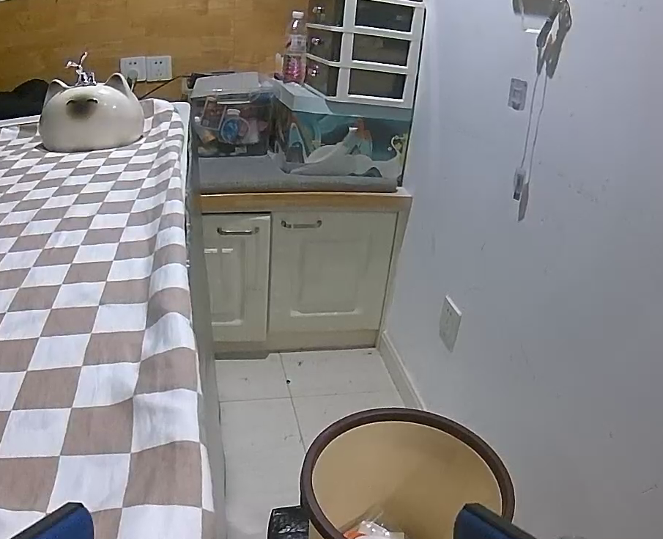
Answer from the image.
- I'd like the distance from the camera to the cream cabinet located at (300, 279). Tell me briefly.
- Around 5.0ft.
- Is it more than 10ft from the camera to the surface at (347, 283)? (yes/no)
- no
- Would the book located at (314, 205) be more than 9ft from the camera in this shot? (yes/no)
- I don't see a book.
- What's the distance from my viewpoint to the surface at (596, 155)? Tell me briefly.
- Looks like 2.5ft.
